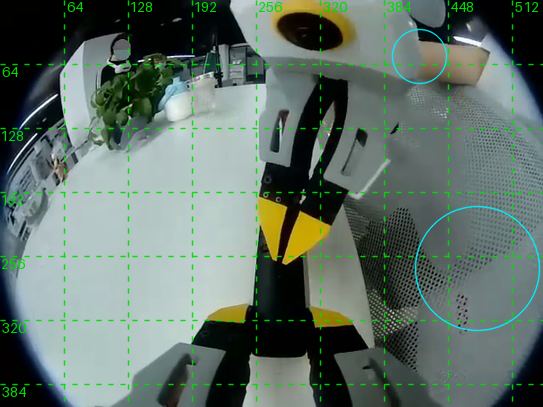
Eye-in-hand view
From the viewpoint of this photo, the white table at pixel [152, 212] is 7 inches away.
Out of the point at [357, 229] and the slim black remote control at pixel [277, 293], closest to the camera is the slim black remote control at pixel [277, 293].
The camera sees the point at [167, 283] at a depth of 5 inches.
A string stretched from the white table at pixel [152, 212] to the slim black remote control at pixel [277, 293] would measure 7 inches.
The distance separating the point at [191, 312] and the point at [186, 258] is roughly 2 inches.
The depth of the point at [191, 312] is 5 inches.
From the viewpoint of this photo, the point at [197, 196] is 8 inches away.
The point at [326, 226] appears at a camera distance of 4 inches.
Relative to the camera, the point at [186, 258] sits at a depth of 6 inches.
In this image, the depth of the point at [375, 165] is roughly 3 inches.
